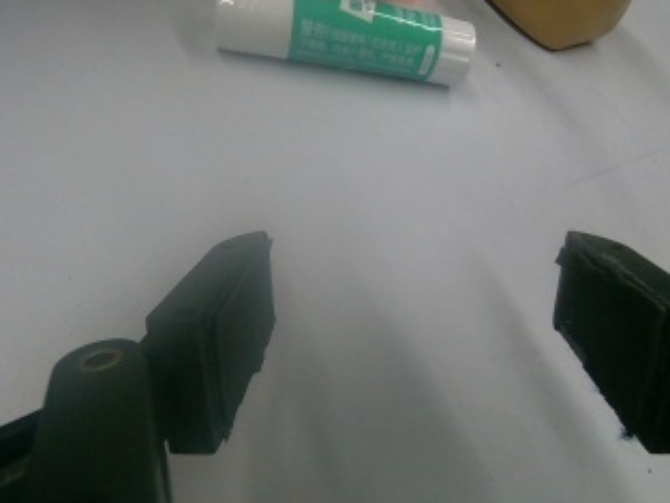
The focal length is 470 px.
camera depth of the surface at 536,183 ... 17.6 centimeters
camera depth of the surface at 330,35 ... 16.6 centimeters
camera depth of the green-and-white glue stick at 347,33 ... 16.6 centimeters
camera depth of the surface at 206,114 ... 15.9 centimeters
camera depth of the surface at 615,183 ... 18.8 centimeters
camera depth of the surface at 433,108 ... 18.7 centimeters
